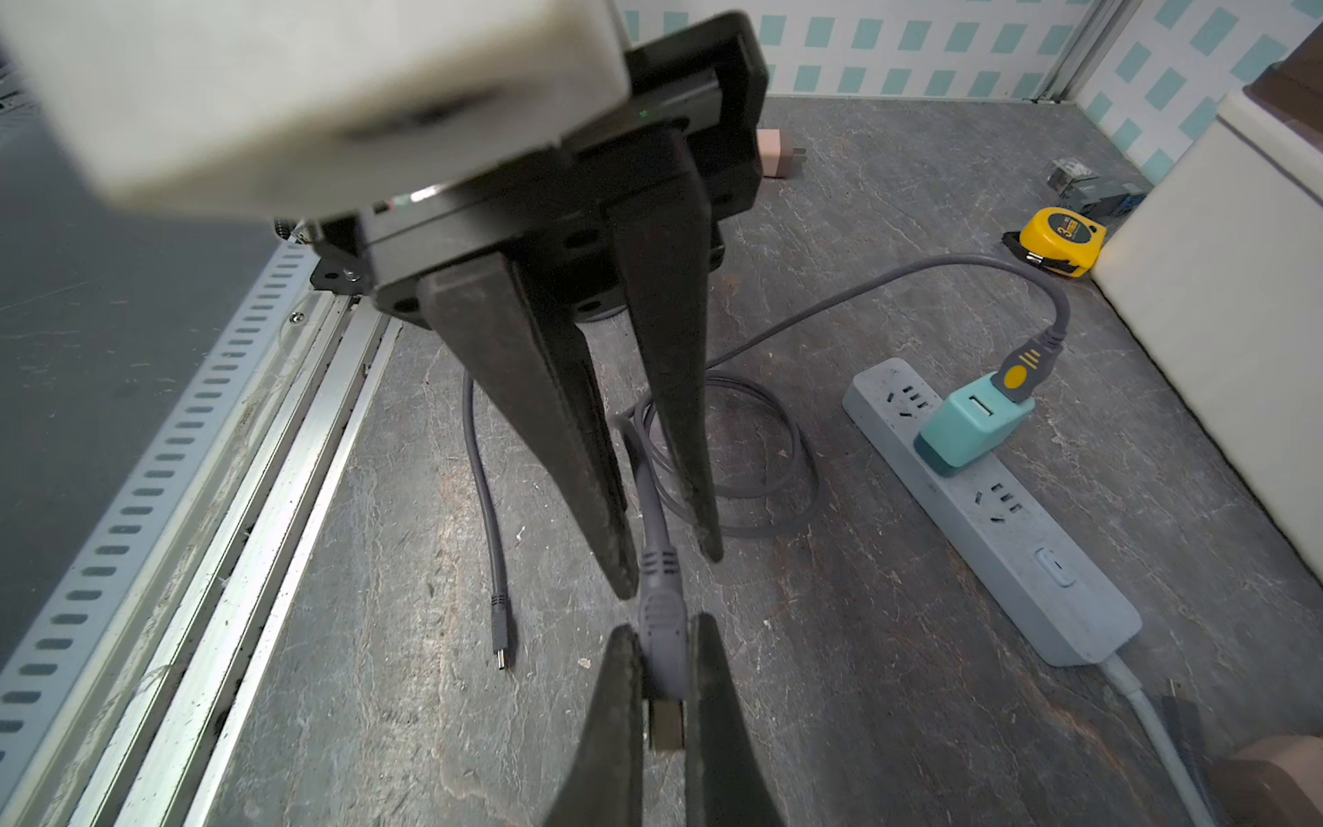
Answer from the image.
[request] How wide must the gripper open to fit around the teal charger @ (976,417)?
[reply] Maybe 3.3 cm.
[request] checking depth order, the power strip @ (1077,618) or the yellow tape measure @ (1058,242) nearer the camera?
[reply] I'd say the power strip.
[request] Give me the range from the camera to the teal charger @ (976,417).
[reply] About 23.2 cm.
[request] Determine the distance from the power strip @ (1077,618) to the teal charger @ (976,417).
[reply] That's roughly 10.2 cm.
